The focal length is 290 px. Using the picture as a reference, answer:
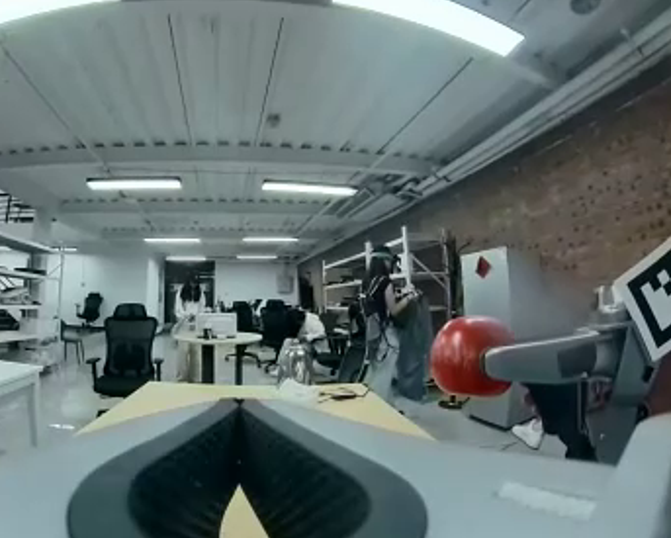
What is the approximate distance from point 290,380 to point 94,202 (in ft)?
15.663

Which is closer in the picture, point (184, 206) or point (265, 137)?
point (265, 137)

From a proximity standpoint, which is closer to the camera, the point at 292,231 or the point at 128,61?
the point at 128,61

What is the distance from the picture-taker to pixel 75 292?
3.966 m

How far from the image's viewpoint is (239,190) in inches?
167.31

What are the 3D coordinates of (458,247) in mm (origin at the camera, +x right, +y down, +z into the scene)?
(1518, -253, 3741)

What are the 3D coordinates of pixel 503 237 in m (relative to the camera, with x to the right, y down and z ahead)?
(1.783, -0.311, 3.137)

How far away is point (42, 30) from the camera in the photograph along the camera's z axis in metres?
0.923

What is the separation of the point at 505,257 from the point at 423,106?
1541mm

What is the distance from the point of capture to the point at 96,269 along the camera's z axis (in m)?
4.172

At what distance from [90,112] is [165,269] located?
11.949 ft

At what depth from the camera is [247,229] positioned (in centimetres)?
502.1

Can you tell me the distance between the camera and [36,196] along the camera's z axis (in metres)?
2.816

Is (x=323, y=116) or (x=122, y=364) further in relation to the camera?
(x=323, y=116)

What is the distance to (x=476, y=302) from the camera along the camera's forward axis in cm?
275.2

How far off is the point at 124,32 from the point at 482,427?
415.4 cm

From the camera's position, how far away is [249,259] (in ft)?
18.405

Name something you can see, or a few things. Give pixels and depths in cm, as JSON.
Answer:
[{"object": "apple", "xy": [470, 357], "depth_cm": 25.0}]
